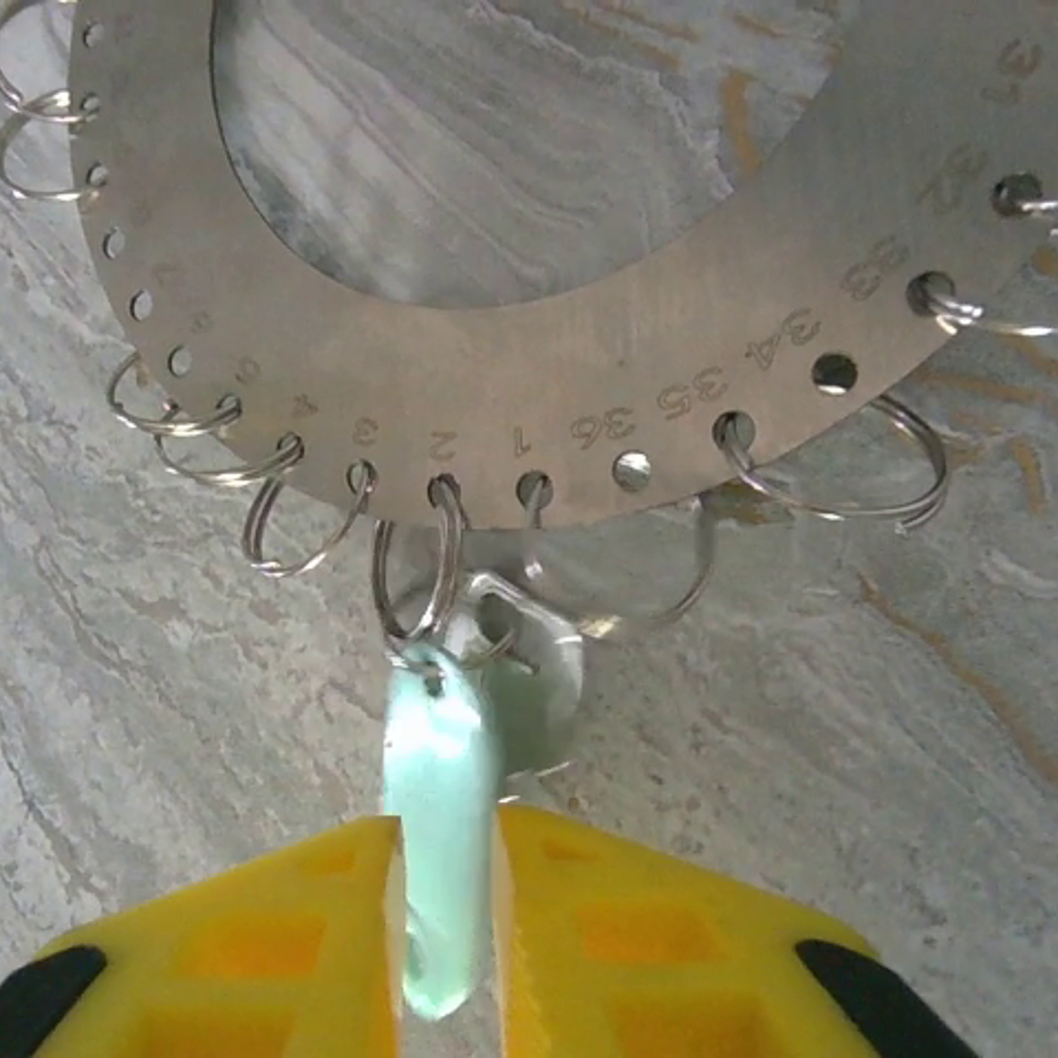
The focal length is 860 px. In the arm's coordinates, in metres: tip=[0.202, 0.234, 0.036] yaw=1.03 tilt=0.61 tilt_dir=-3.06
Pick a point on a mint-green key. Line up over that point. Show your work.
Mint-green key: at (446, 763)
Going straight down, the gripper lands at: (474, 833)
Error right in the image ≈ -0.003 m
Error up in the image ≈ 0.009 m
Image right, in the arm's axes = (cos(yaw), sin(yaw)) = (cos(1.03), sin(1.03)) = (0.515, 0.857)
Image up, in the arm's axes = (-sin(yaw), cos(yaw)) = (-0.857, 0.515)
Move = error right × image right + error up × image up = -0.003 × (0.515, 0.857) + 0.009 × (-0.857, 0.515) = (-0.009, 0.002) m
Target = tip + move = (0.202, 0.234) + (-0.009, 0.002) = (0.193, 0.236) m
Distance to move = √((-0.009)² + 0.002²) = 0.009 m
Lined up already (within 0.02 m)? 0.009 < 0.02, so yes
